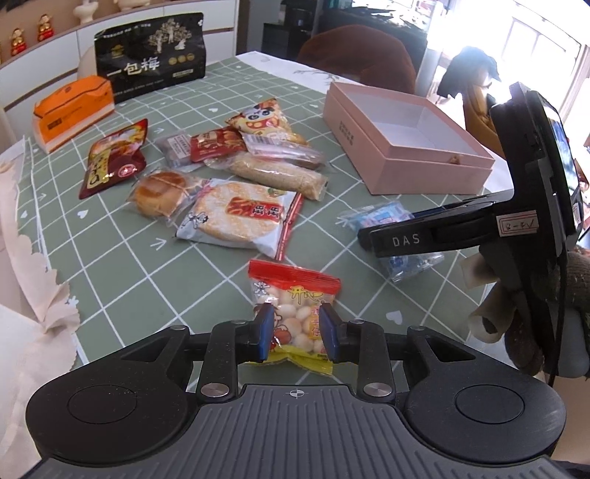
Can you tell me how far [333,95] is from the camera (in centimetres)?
37.2

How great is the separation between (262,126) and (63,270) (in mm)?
280

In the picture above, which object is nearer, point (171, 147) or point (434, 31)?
point (171, 147)

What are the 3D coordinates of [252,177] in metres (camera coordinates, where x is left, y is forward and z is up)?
(0.046, 0.288, 0.071)

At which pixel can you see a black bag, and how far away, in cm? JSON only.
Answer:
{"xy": [151, 55], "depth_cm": 40.0}

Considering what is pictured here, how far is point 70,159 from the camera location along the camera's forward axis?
294 millimetres

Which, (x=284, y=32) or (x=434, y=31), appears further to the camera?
(x=284, y=32)

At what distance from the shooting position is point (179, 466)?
35 mm

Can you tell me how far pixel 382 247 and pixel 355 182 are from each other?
16.1cm

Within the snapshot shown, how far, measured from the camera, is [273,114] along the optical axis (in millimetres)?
340

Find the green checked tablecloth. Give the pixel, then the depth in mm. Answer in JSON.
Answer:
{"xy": [184, 279], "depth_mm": 214}

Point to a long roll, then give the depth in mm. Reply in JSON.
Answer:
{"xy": [276, 175], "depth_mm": 282}

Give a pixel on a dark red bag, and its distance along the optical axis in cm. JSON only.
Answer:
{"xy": [114, 158], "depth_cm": 27.5}

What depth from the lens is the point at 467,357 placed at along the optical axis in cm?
7.0

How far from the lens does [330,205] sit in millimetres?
290

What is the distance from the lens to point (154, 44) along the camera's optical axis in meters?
0.389

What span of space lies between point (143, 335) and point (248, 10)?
347.2cm

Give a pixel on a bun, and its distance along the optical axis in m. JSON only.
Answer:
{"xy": [158, 192], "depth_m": 0.240}

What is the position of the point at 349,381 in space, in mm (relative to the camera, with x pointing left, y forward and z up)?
(-38, 174, -97)

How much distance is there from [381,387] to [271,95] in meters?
0.516

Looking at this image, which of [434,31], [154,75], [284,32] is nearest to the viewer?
[154,75]

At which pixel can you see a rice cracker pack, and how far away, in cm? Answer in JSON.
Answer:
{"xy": [235, 217], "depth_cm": 23.7}

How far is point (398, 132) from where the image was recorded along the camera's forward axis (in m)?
0.433
